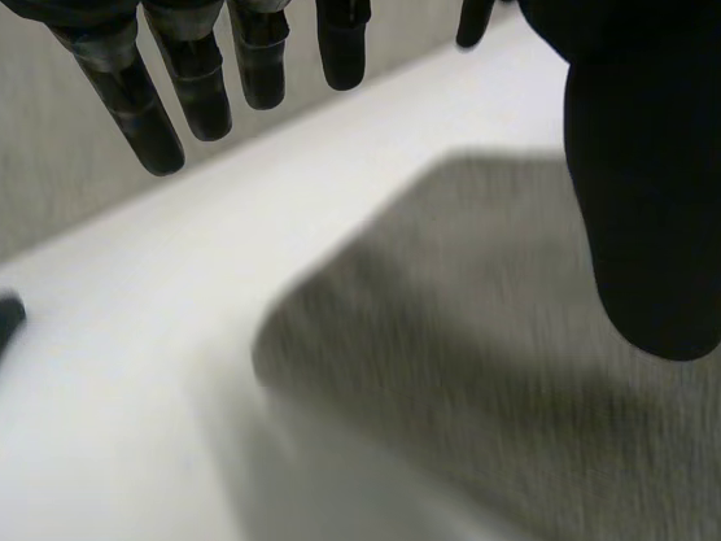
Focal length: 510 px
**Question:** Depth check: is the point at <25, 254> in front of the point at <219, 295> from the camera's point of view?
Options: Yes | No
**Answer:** No

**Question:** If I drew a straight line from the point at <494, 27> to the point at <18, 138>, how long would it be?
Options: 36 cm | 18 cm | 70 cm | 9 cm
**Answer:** 70 cm

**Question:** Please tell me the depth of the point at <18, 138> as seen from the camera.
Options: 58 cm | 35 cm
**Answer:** 58 cm

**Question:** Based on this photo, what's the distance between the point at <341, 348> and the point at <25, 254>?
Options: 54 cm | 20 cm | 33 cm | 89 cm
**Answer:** 54 cm

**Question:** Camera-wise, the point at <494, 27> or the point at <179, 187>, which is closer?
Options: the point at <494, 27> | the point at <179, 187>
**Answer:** the point at <179, 187>

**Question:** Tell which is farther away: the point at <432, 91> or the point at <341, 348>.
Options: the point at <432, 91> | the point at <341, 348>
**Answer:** the point at <432, 91>

